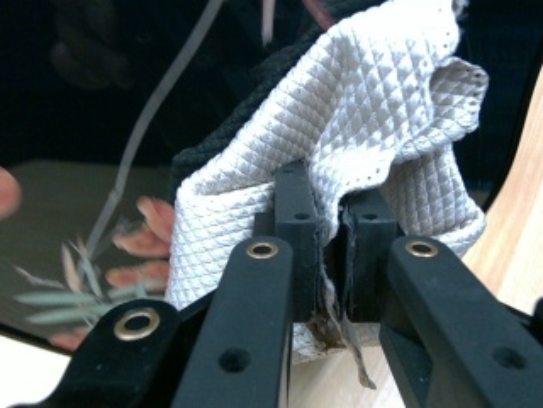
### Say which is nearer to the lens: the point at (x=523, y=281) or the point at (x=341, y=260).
The point at (x=341, y=260) sits closer.

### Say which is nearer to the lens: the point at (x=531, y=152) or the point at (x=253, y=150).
The point at (x=253, y=150) sits closer.

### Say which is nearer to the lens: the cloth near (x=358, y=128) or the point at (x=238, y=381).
The point at (x=238, y=381) sits closer.

